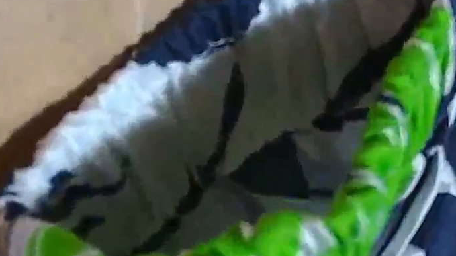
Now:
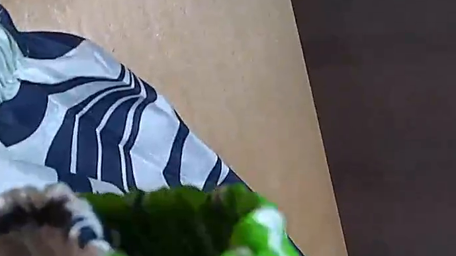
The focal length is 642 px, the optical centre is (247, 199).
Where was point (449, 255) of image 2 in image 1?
out of view
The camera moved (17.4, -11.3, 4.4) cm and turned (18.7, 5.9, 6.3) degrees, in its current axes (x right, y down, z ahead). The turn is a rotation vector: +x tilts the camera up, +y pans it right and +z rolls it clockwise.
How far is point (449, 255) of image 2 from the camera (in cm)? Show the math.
In image 1: out of view, so can't triangulate
Depth ≈ 105.7 cm
